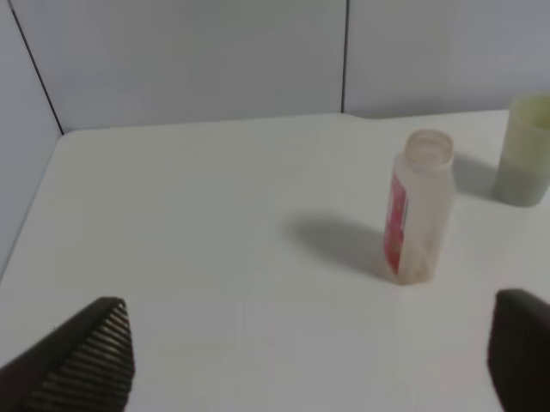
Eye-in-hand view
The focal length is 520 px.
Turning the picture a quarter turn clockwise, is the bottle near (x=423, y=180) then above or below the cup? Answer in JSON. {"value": "above"}
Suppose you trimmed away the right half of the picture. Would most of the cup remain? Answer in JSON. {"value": "no"}
